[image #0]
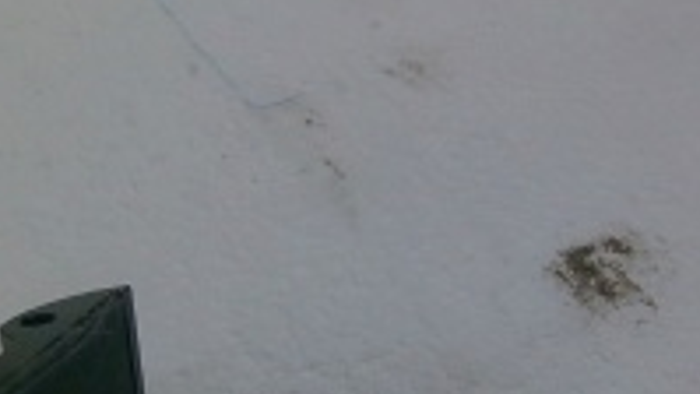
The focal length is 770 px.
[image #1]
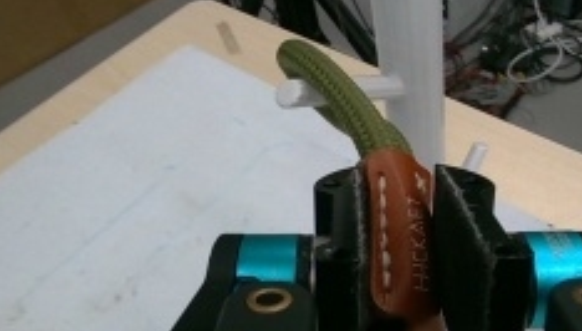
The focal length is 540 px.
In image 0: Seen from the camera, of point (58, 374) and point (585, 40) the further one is point (585, 40).
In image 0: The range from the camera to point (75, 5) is 21 cm.
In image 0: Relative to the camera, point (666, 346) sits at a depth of 15 cm.
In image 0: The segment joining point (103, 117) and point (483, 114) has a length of 9 cm.
